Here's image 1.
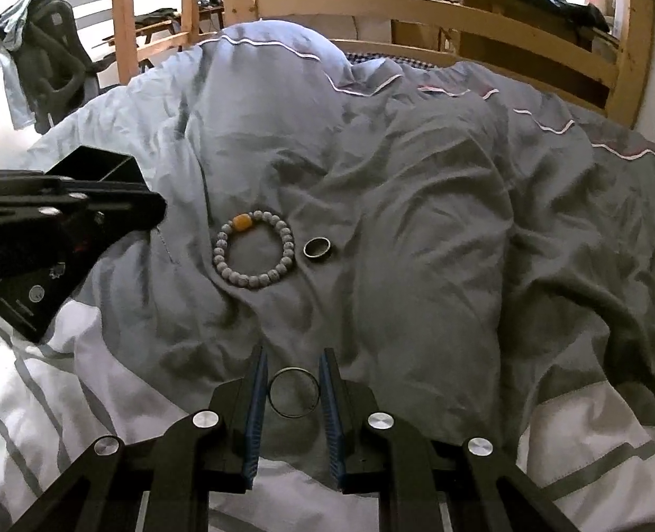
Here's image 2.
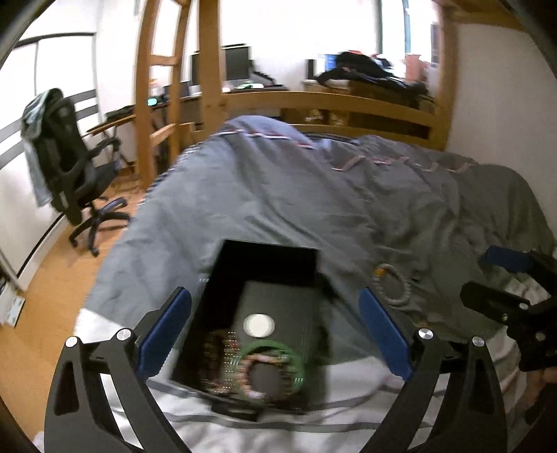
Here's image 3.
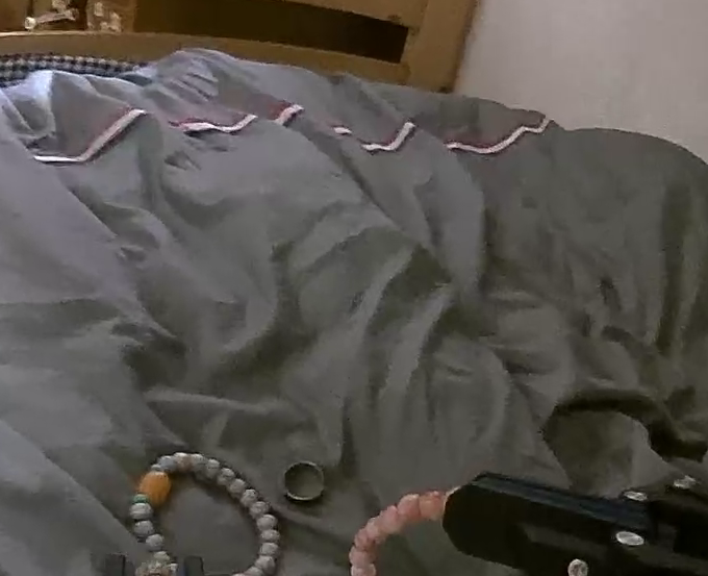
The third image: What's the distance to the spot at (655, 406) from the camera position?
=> Roughly 39.0 cm.
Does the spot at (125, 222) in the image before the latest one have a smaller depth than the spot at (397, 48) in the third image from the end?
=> No.
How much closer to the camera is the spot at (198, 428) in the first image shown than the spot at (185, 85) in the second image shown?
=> 138.1 cm.
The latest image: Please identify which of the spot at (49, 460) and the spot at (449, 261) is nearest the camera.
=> The spot at (49, 460).
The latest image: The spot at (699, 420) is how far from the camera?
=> Roughly 46.8 cm.
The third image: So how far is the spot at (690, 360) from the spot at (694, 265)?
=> Roughly 12.5 cm.
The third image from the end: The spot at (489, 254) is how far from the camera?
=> Roughly 18.1 cm.
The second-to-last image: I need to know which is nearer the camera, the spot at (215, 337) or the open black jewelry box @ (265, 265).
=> The spot at (215, 337).
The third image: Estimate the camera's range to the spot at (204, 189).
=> Roughly 42.6 cm.
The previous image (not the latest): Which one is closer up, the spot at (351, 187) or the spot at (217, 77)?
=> The spot at (351, 187).
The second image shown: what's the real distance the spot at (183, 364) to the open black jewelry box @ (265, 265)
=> Roughly 15.5 cm.
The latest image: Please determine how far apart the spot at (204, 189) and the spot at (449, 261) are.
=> Roughly 18.6 cm.
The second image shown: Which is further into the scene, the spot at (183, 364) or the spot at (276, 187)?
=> The spot at (276, 187).
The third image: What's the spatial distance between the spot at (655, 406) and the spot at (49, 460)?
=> Roughly 36.2 cm.
